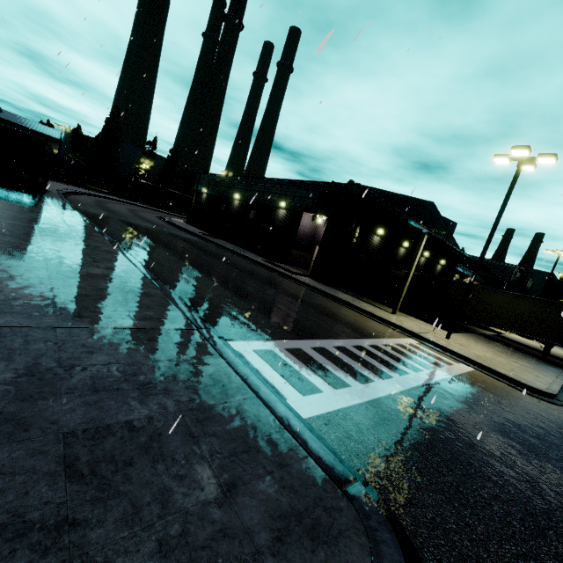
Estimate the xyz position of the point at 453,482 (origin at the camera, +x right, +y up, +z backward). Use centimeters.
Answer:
(269, -315, -441)

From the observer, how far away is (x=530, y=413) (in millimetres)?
8594

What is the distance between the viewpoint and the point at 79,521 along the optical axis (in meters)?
2.19

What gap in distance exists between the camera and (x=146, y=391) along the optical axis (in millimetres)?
3871

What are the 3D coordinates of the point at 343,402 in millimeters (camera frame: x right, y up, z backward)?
(1271, -2479, -5770)

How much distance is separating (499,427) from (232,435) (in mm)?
7020

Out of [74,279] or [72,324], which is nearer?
[72,324]

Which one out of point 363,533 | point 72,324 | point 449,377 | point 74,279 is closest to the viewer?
point 363,533

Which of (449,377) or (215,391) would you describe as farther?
(449,377)

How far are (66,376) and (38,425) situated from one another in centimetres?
88

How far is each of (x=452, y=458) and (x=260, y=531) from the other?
4.19m

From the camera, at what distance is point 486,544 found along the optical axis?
11.4 feet

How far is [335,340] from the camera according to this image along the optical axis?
967 centimetres

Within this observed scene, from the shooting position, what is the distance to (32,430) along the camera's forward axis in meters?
2.80

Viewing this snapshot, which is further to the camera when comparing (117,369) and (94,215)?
(94,215)

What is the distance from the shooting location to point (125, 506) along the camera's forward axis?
239cm

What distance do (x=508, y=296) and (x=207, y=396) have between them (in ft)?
77.5

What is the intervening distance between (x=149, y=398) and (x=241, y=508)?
1855 mm

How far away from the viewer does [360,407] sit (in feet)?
18.9

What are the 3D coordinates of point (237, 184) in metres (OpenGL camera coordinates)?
(-5.32, 11.88, -34.41)

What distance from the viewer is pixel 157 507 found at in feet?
8.09

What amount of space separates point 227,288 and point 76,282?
231 inches

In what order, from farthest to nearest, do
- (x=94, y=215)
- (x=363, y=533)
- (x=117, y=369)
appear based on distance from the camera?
(x=94, y=215)
(x=117, y=369)
(x=363, y=533)
